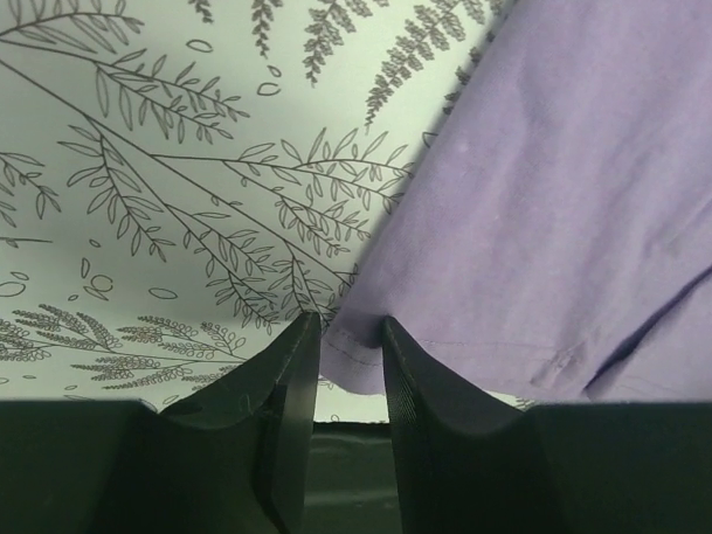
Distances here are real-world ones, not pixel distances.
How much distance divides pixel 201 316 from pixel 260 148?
6.0cm

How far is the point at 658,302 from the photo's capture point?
0.659 ft

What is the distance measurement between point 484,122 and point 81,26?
0.095 m

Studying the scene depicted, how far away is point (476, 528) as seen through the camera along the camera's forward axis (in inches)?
1.94

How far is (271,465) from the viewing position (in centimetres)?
7.1

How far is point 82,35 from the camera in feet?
0.299

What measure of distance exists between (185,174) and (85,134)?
23mm

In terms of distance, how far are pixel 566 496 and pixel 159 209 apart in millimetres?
114

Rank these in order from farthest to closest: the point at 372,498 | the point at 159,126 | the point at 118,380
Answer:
the point at 372,498 > the point at 118,380 > the point at 159,126

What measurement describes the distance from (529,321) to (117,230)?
0.499ft

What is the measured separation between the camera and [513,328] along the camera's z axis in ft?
0.612

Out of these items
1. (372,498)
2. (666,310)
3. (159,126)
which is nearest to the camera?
(159,126)

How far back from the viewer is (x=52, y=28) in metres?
0.089

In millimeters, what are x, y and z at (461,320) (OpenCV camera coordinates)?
(40, 20, 174)

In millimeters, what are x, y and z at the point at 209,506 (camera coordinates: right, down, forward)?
(-17, 28, 52)

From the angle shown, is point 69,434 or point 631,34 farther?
point 631,34

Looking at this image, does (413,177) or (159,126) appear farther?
(413,177)

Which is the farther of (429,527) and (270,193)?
(270,193)

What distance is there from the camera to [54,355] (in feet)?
0.464

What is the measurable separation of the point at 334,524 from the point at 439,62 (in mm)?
259

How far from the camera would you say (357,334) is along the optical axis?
0.163 meters

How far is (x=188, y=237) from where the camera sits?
12.6 cm

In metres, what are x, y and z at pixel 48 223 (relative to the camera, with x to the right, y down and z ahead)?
(-0.078, -0.011, 0.114)
